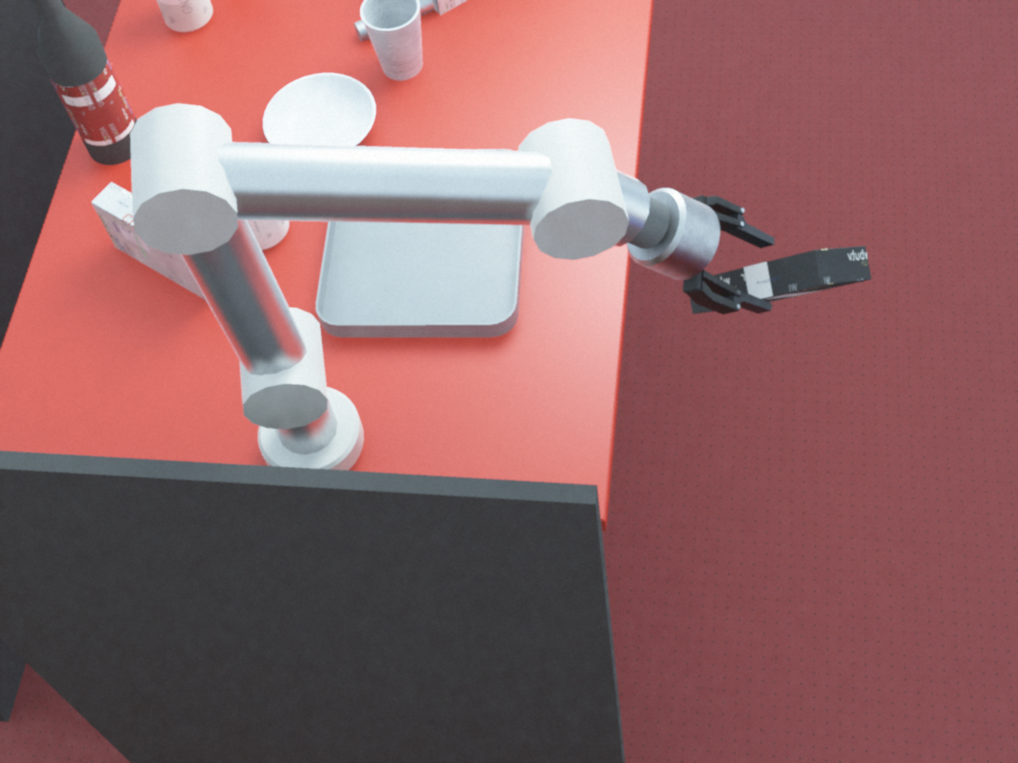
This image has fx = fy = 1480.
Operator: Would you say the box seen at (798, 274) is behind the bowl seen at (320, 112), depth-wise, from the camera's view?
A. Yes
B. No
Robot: B. No
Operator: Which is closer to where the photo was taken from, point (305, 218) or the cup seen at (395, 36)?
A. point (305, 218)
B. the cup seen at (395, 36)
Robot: A. point (305, 218)
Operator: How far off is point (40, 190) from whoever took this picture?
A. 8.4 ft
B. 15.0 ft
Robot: A. 8.4 ft
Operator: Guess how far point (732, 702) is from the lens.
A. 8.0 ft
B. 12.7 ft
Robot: A. 8.0 ft
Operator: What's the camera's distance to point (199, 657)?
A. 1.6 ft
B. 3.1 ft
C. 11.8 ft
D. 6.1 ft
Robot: D. 6.1 ft
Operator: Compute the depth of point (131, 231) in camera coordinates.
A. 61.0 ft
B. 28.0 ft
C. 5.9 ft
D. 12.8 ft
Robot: C. 5.9 ft
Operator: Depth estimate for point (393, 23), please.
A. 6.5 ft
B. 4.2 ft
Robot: A. 6.5 ft
